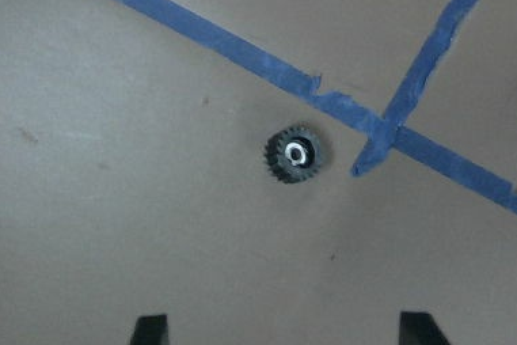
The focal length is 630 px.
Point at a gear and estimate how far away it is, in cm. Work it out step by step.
Pixel: (295, 159)
Endpoints: (269, 166), (319, 144)
Span in the image = sqrt((319 - 269)^2 + (166 - 144)^2) = 55 px
True span ≈ 2.2 cm
Distance = focal length * true span / span in the image = 630 * 2.2 / 55 = 25.2 cm
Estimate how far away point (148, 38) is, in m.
0.259
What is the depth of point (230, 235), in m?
0.267
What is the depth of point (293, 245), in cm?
26.5
